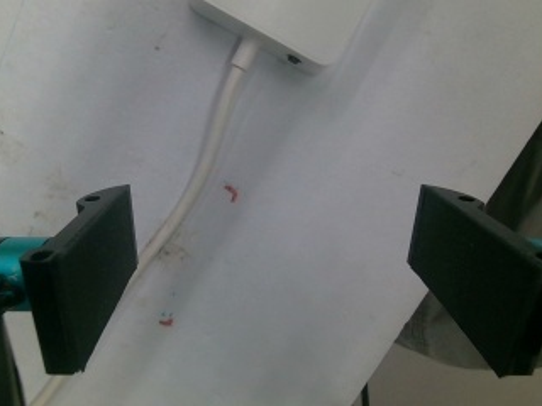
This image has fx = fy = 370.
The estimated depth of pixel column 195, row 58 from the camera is 20.4 cm.
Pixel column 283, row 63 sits 21.0 cm from the camera.
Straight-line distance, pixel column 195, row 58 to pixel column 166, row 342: 17.8 cm.
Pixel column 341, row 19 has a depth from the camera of 18.2 cm.
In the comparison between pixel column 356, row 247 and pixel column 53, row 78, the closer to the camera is pixel column 53, row 78.
